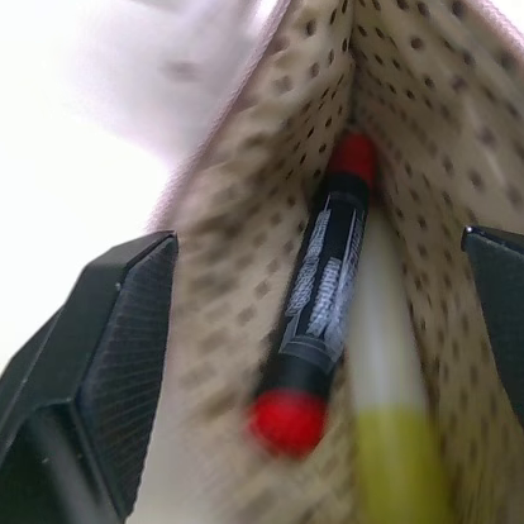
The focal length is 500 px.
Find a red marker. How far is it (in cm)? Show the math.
Location: (319, 298)
Endpoints: (278, 454), (359, 133)
Span in the image = √((359 − 278)² + (454 − 133)²) = 331 px
Real span ≈ 10.5 cm
Distance from the camera = focal length × real span / span in the image = 500 × 10.5 / 331 = 15.9 cm
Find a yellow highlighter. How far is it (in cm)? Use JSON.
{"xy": [391, 424], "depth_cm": 14.5}
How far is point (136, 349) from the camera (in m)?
0.072
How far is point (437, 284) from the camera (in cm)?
14.0
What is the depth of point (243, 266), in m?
0.149
